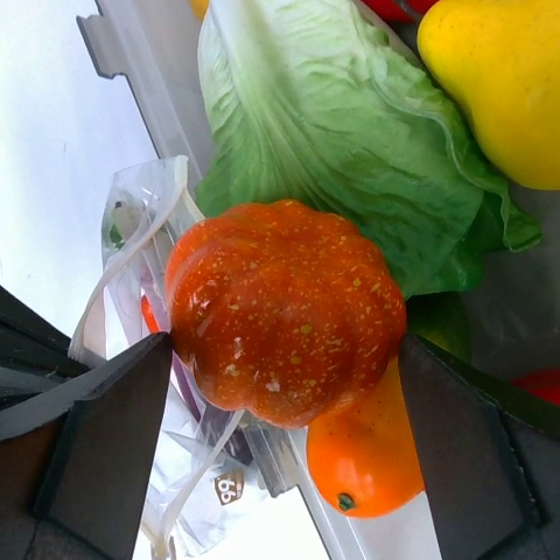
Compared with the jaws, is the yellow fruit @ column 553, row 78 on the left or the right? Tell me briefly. The yellow fruit @ column 553, row 78? right.
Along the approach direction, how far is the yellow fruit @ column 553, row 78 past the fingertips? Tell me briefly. 4.7 centimetres from the fingertips.
